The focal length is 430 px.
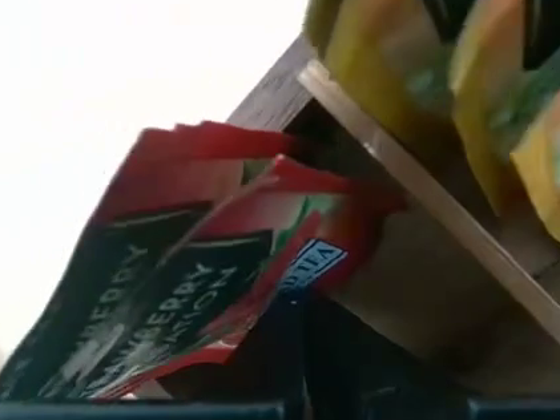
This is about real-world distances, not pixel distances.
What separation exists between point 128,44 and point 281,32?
0.04 metres

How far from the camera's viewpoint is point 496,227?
0.11m

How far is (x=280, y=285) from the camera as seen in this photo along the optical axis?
0.310 feet

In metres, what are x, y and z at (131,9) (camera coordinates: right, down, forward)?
(-0.038, -0.051, 0.110)

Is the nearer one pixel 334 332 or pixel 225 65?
pixel 334 332

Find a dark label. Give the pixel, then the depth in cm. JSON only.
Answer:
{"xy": [214, 282], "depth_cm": 8.0}

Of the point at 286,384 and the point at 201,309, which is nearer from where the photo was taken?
the point at 286,384

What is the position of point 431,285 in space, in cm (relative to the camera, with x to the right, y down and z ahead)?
(3.9, 2.0, 11.3)

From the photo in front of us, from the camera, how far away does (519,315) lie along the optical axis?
111mm

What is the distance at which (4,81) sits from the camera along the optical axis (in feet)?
0.40

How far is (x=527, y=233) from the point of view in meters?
0.10

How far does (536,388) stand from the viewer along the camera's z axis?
0.11 meters

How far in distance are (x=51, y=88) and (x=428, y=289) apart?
4.63 inches

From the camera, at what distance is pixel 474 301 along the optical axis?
112 millimetres

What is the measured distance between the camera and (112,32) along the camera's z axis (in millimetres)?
112

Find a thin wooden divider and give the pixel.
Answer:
(454, 229)

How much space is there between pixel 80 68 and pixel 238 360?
9.3 cm

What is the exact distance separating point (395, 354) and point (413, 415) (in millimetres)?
24

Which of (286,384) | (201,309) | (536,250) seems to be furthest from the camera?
(536,250)
